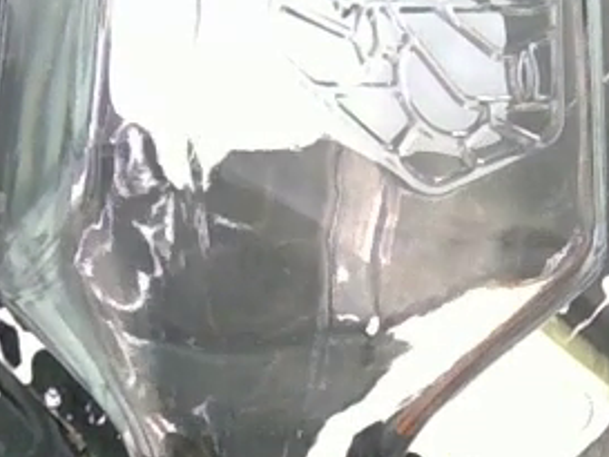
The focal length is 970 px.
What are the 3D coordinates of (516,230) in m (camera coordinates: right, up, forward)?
(0.025, 0.000, 0.114)

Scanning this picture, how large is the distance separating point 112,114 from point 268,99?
0.058ft

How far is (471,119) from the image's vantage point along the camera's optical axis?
112 mm

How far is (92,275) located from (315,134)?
0.030 m

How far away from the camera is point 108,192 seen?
110 mm

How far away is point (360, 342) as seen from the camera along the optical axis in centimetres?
10.8

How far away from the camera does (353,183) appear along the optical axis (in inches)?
4.25

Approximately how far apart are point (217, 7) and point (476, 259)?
1.58 inches

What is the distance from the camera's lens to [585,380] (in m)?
0.262

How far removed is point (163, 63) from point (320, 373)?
0.038 metres

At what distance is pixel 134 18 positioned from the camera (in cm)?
11.1

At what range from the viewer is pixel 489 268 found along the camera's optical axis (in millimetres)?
113

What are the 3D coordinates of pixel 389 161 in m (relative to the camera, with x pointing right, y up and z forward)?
(0.009, 0.007, 0.109)

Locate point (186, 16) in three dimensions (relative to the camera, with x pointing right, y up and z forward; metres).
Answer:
(-0.013, 0.023, 0.109)

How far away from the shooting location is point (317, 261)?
0.349 ft

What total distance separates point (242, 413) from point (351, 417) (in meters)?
0.012

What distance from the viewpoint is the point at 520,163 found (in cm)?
11.4
